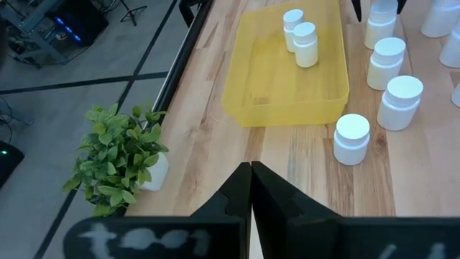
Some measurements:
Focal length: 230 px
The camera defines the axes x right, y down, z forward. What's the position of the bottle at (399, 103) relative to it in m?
(0.202, -0.034, 0.277)
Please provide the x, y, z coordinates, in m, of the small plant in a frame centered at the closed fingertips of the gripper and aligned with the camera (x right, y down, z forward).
(-0.162, 0.003, 0.212)
